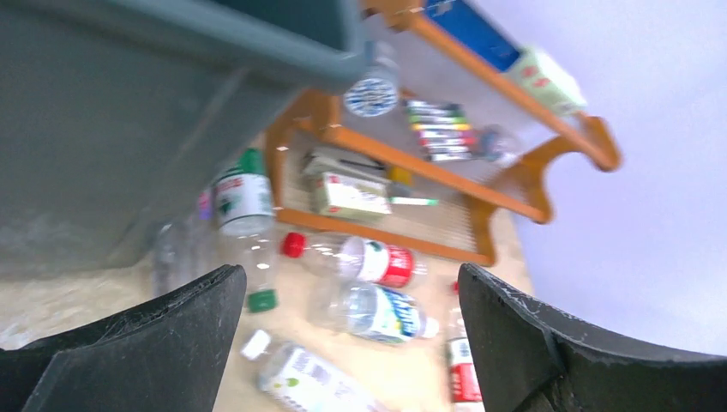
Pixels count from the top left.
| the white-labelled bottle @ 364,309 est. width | 69 mm. |
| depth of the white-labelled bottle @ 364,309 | 455 mm. |
